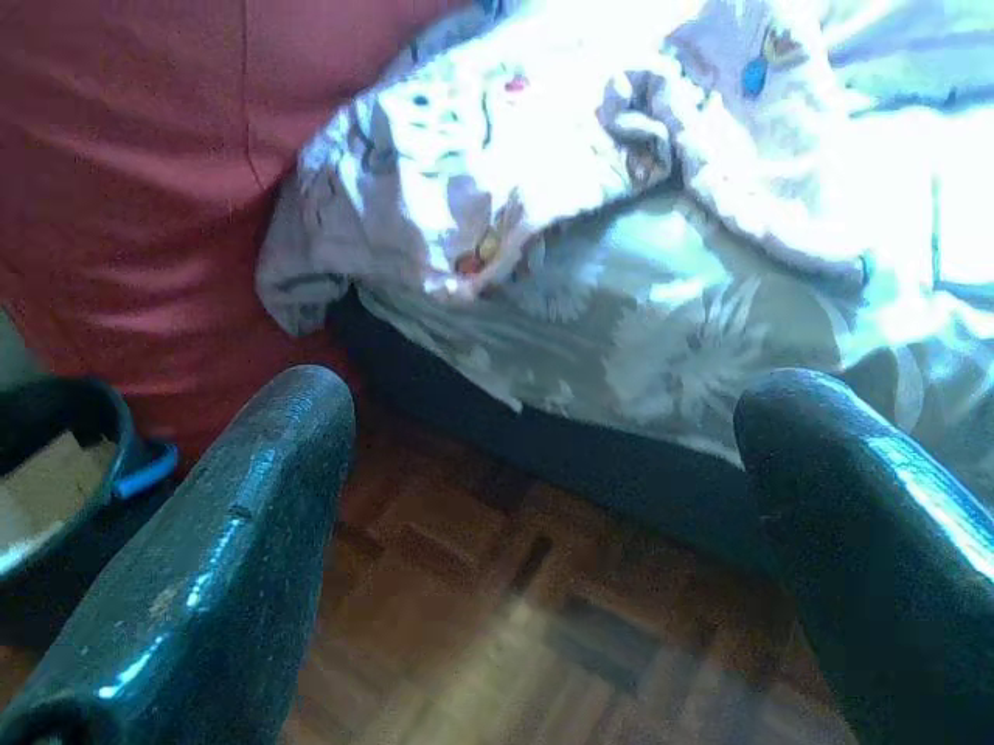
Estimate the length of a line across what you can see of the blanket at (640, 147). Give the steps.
Actual size ≈ 54.1 cm
Edge pixels: (292, 177), (845, 131)
Size in pixels = √((845 − 292)² + (177 − 131)²) = 555 px
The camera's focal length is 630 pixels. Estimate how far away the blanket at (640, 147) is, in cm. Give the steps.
Depth = focal length × actual size / size in pixels = 630 × 54.1 / 555 = 61.4 cm
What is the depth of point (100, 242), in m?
0.601
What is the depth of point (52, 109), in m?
0.507
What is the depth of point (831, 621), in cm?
7.7
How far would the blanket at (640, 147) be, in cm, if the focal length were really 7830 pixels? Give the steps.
Depth = focal length × actual size / size in pixels = 7830 × 54.1 / 555 = 763.2 cm
